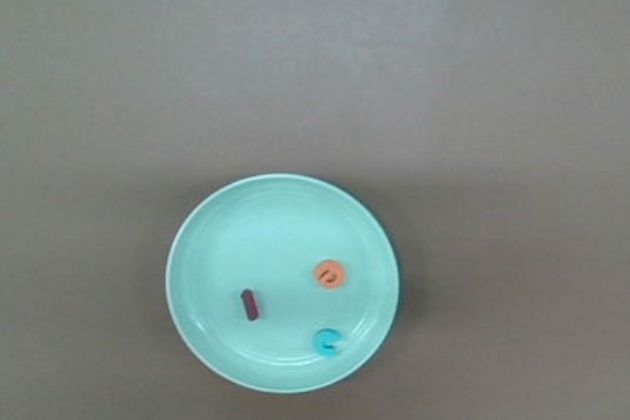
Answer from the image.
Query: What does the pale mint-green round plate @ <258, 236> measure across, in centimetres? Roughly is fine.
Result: That'd be about 20 centimetres.
